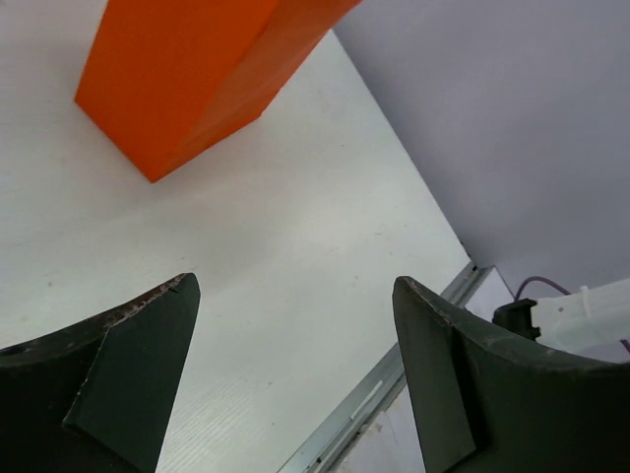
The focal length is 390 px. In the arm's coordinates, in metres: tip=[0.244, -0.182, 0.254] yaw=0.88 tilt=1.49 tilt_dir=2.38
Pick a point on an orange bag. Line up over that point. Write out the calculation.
Orange bag: pixel (180, 73)
Spot straight below the gripper: (118, 388)
Error right in the image ~ -0.048 m (as if seen from straight overhead; perspective puts the point's pixel right of the landing spot)
Error up in the image ~ 0.204 m
Image right, in the arm's axes = (cos(yaw), sin(yaw)) = (cos(0.88), sin(0.88)) = (0.637, 0.771)
Image up, in the arm's axes = (-sin(yaw), cos(yaw)) = (-0.771, 0.637)
Move = error right * image right + error up * image up = -0.048 * (0.637, 0.771) + 0.204 * (-0.771, 0.637) = (-0.188, 0.093) m
New position = tip + move = (0.244, -0.182) + (-0.188, 0.093) = (0.056, -0.089) m
Length of the move = sqrt((-0.188)**2 + 0.093**2) = 0.210 m
Lined up before moving (within 0.02 m)? 0.210 >= 0.02, so no
